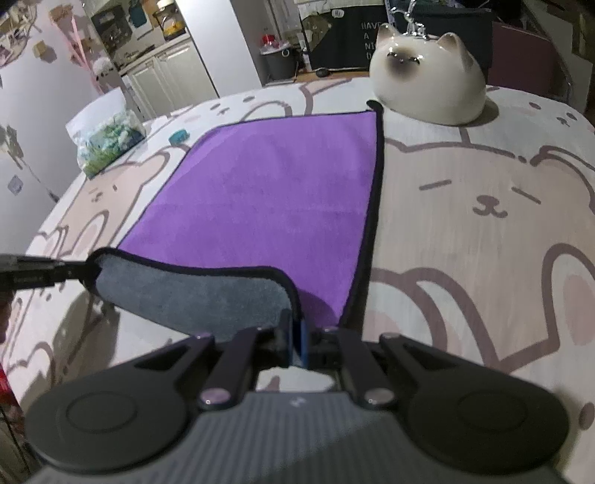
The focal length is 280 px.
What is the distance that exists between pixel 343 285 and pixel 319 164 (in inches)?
5.95

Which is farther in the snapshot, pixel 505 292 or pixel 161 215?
pixel 161 215

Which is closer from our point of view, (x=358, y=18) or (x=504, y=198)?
(x=504, y=198)

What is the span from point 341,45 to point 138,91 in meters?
2.013

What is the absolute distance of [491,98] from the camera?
1.024 ft

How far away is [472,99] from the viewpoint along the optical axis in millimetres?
251

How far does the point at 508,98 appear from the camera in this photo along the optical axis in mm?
305

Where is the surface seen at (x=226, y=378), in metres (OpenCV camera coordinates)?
(-0.018, 0.032, 0.064)

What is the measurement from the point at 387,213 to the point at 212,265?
16.4 cm

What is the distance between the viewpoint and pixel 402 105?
0.311 metres

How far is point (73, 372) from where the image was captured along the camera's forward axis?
0.216 meters

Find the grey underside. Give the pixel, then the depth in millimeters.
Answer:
(193, 297), 212 millimeters

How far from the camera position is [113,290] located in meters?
0.241

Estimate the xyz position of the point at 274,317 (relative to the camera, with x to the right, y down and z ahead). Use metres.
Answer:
(-0.014, 0.040, 0.169)

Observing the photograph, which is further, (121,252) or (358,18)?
(358,18)

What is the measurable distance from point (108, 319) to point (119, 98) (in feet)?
1.819

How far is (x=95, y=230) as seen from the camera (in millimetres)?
364

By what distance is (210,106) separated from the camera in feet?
1.718
